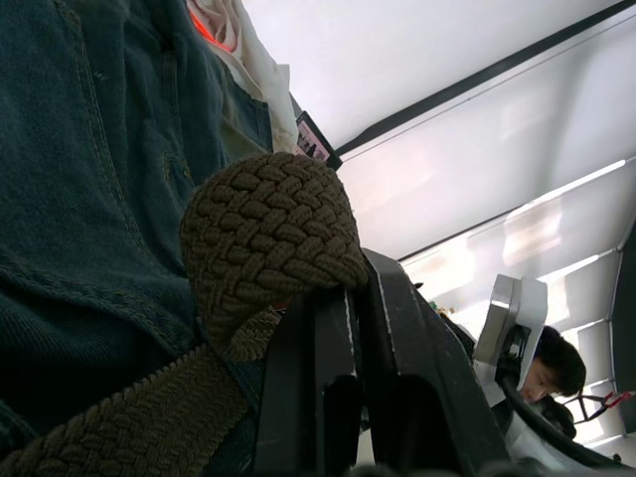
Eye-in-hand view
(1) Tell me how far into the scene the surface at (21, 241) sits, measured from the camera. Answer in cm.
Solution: 12.2 cm, roughly.
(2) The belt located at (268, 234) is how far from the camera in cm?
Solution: About 7.3 cm from the camera.
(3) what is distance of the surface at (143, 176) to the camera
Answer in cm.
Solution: That's 21.1 cm.
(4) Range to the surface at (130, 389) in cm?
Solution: The camera is 8.8 cm from the surface at (130, 389).
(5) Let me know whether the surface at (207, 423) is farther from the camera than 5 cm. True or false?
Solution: true
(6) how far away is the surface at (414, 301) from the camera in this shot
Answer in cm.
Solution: It's 7.1 cm away.
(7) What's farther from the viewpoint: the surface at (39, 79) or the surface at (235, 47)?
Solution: The more distant is the surface at (235, 47).
